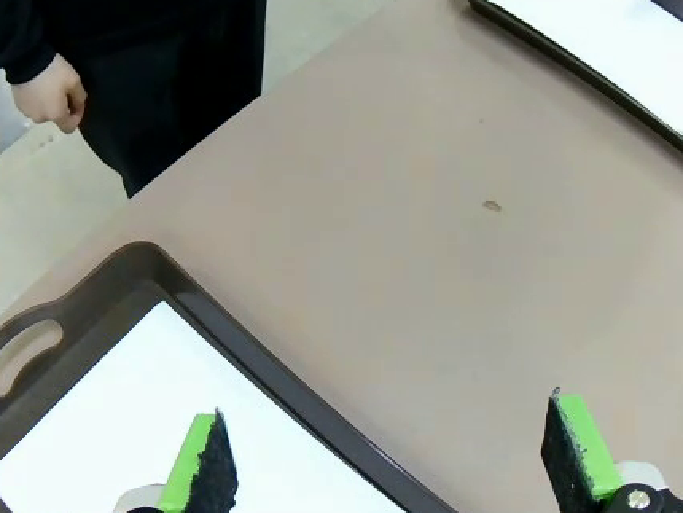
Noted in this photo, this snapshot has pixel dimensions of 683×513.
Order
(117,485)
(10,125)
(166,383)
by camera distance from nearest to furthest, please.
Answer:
1. (117,485)
2. (166,383)
3. (10,125)

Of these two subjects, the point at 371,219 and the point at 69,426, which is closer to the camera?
the point at 69,426

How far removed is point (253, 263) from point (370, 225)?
4.10 inches

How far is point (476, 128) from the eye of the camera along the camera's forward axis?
0.543 metres

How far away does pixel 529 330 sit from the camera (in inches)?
17.88

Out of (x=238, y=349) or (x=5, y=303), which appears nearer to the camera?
(x=238, y=349)

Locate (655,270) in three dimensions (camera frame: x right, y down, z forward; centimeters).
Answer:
(29.4, 1.5, 48.4)

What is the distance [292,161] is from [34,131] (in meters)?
1.476

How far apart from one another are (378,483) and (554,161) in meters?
0.344

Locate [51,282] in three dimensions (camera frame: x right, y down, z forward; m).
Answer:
(-0.246, 0.024, 0.445)

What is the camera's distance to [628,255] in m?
0.490

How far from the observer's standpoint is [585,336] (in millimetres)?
453

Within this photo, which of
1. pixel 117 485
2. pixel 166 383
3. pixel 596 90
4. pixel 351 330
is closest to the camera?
pixel 117 485

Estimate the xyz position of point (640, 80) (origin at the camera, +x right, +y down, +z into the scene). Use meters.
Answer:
(0.349, -0.204, 0.584)

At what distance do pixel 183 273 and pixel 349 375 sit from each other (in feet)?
0.490

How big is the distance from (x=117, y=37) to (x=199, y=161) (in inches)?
9.41

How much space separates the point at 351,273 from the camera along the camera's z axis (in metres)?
0.470

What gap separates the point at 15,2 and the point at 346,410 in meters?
0.510

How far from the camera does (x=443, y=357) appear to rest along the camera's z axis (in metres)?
0.443

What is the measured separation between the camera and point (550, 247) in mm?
490

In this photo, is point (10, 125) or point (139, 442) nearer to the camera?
point (139, 442)

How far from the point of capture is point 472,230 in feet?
1.617

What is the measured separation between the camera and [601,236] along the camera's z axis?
49.7 centimetres
